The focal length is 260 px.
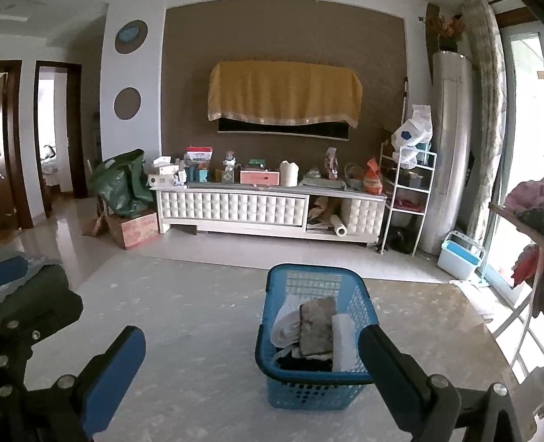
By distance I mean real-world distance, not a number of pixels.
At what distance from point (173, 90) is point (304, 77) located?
1.05m

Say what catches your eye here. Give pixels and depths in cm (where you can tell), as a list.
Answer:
- grey folded cloth [317, 323]: 37.1 cm
- pale table [184, 327]: 46.9 cm
- white roll [344, 340]: 34.5 cm
- blue basket [316, 389]
- white cabinet [234, 209]: 180.0 cm

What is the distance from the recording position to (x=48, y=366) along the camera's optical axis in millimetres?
290

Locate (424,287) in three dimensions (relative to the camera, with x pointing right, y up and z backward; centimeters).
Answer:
(46.1, -18.3, -65.1)

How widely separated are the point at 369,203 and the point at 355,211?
12.1cm

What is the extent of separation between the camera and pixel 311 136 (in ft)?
6.16

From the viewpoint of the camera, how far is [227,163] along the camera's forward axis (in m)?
1.69

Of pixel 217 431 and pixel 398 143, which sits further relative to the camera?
pixel 398 143

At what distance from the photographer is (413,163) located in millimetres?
1545

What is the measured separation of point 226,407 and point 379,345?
343mm

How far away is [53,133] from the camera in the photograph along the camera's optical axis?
8.992 feet

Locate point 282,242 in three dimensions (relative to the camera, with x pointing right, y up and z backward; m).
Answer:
(0.078, -0.153, -1.840)

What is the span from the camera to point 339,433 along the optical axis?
10.55 inches

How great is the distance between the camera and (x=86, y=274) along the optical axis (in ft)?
4.23

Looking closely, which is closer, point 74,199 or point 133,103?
point 133,103

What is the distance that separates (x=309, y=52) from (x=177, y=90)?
3.614 feet

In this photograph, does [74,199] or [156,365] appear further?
[74,199]

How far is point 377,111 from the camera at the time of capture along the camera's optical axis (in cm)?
176.5
